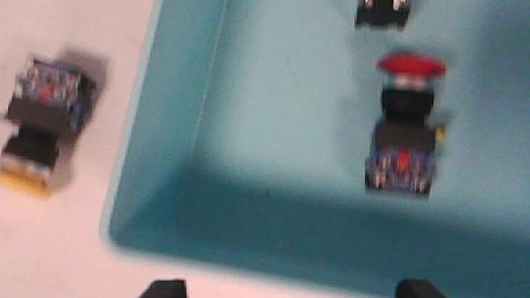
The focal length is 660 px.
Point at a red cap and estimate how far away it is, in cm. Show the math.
Location: (409, 63)
Endpoints: (381, 59), (446, 70)
Size in the image = √((446 − 381)² + (70 − 59)²) = 66 px
Real size ≈ 3.7 cm
Distance = focal length × real size / size in the image = 660 × 3.7 / 66 = 37.0 cm
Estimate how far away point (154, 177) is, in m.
0.340
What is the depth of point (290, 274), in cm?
31.7
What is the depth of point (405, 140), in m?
0.361
